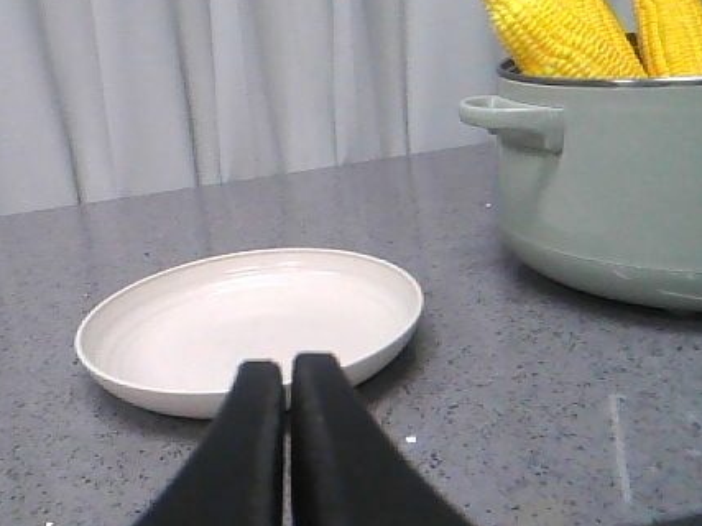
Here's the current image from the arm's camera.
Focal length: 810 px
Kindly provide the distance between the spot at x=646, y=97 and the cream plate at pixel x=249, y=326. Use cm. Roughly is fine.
25 cm.
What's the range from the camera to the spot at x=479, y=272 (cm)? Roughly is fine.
57 cm.
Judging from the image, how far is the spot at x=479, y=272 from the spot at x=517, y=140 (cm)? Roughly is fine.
11 cm.
